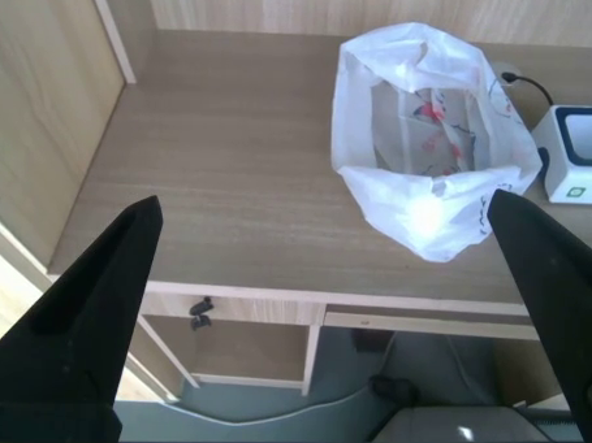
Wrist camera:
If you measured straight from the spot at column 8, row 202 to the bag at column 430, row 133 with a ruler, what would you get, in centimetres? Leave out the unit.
51.5
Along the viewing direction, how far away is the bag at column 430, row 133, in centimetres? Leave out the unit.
60.9
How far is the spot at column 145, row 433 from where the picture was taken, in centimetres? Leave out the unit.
104.2
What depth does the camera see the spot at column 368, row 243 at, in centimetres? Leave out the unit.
51.6
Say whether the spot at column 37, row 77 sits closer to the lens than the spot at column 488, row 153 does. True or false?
true
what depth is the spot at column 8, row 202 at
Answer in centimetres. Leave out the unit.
41.4
